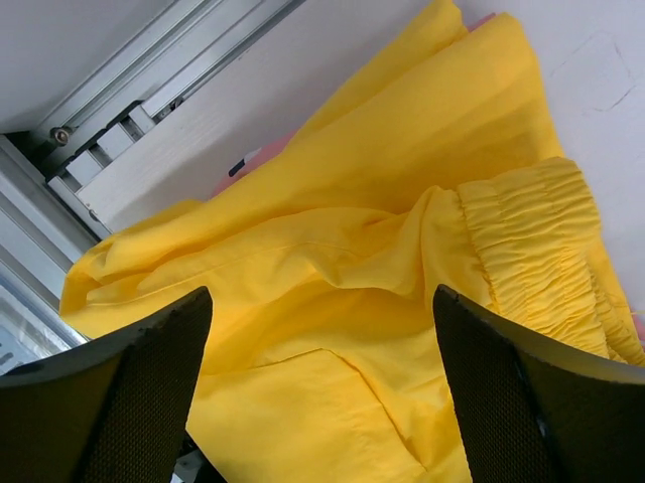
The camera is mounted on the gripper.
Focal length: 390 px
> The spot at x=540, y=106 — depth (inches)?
8.2 in.
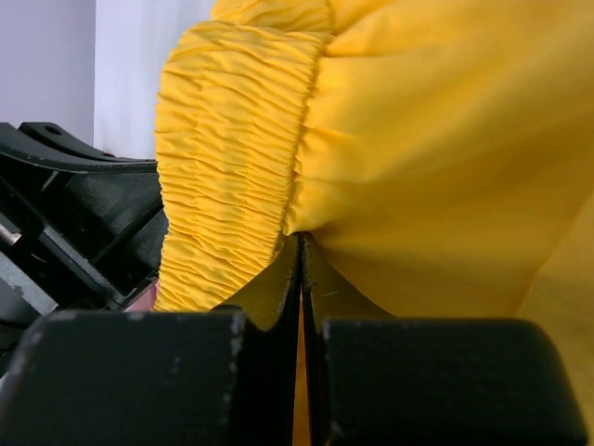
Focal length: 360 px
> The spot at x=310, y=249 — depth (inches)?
5.0 in.
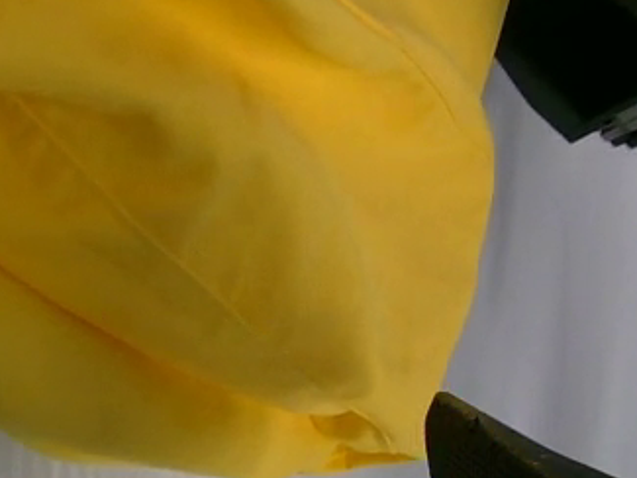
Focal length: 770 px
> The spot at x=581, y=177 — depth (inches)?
17.2 in.
